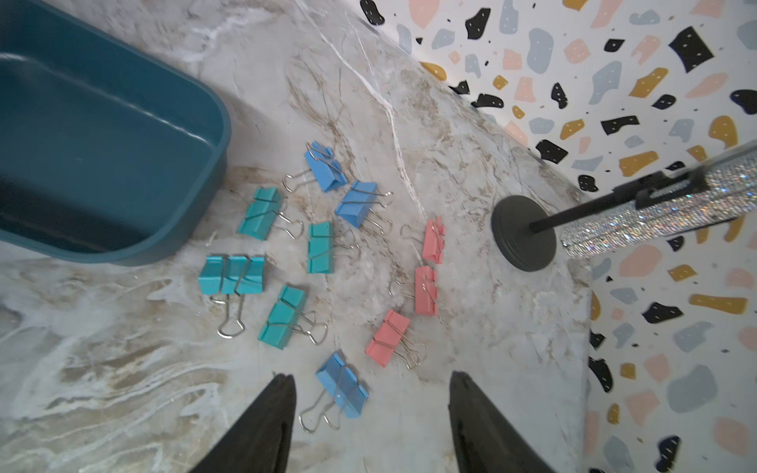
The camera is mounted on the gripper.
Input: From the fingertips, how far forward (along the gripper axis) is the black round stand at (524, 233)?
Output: 284 mm.
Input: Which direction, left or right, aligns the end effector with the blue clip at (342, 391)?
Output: Left.
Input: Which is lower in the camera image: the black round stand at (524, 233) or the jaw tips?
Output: The jaw tips.
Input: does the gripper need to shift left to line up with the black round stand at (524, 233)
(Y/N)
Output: N.
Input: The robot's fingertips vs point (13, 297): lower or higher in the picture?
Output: Lower.
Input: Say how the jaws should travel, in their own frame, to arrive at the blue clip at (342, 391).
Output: 29 mm to the left, 139 mm down and 94 mm forward.
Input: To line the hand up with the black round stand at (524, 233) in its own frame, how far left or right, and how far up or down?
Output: 217 mm to the right and 82 mm down.
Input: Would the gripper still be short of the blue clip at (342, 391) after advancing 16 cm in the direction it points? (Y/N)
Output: N.
